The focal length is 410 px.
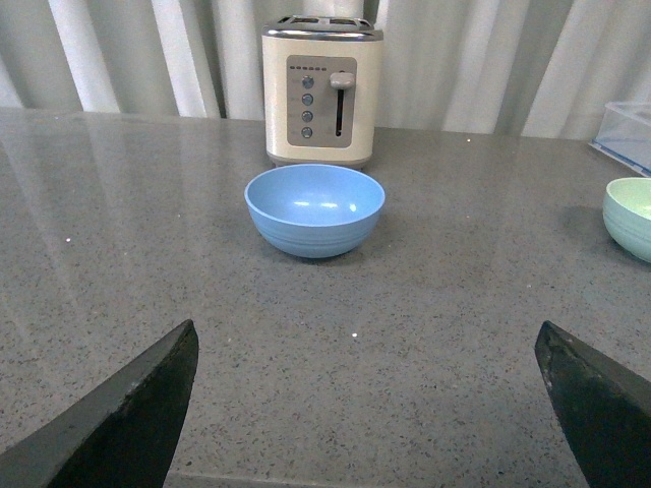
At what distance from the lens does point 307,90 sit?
0.507 metres

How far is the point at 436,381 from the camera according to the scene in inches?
10.67

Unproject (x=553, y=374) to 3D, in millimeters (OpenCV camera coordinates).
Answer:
(53, 29, 93)

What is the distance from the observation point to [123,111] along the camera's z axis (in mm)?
800

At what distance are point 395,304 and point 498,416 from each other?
4.68 inches

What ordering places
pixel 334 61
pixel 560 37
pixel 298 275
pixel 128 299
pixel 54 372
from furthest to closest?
pixel 560 37, pixel 334 61, pixel 298 275, pixel 128 299, pixel 54 372

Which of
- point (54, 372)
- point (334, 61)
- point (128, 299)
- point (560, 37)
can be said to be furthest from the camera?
point (560, 37)

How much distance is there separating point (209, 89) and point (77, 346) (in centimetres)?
60.1

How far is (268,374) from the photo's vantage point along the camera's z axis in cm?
27.2

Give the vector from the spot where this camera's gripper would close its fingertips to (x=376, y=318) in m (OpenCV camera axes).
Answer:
(0.033, 0.034, 0.223)

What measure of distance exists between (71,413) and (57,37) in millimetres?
909

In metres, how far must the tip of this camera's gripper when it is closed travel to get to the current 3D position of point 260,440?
0.162

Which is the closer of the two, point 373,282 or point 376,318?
point 376,318

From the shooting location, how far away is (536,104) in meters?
0.744

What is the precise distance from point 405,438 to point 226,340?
0.143 metres

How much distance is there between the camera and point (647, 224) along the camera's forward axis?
1.231 ft

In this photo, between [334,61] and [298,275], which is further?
[334,61]

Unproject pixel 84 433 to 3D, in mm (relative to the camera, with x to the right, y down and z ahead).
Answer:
(-38, 29, 63)

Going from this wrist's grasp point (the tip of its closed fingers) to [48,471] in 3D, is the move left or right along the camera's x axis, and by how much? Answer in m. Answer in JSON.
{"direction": "left", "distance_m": 0.048}

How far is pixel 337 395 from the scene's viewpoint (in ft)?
0.848

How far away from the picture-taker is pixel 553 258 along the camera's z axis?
16.19 inches

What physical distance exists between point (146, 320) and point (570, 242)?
0.430m

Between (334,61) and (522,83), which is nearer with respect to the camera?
(334,61)

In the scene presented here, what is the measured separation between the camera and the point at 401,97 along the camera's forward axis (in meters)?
0.748

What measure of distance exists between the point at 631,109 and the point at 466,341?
0.651m

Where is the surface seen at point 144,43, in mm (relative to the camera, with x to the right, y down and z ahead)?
(-329, -378, 735)

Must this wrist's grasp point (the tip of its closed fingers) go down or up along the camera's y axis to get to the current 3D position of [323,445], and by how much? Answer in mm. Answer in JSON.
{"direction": "down", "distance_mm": 90}
